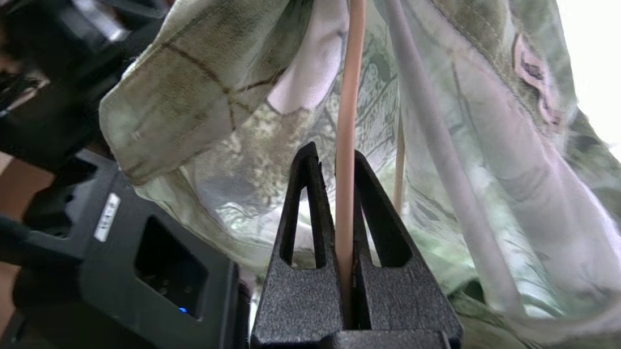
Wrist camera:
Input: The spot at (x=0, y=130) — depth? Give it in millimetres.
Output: In camera coordinates, the spot at (x=0, y=130) has a depth of 266 millimetres.
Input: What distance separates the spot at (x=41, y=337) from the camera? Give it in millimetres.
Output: The distance from the camera to the spot at (x=41, y=337) is 437 millimetres.
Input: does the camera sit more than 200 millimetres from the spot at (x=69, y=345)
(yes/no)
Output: Yes
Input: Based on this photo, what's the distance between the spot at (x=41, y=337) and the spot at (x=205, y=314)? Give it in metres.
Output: Measured point to point, the spot at (x=41, y=337) and the spot at (x=205, y=314) are 0.211 metres apart.
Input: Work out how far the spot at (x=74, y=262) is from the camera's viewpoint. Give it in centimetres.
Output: The spot at (x=74, y=262) sits 25.4 centimetres from the camera.
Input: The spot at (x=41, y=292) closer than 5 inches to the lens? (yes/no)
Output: No
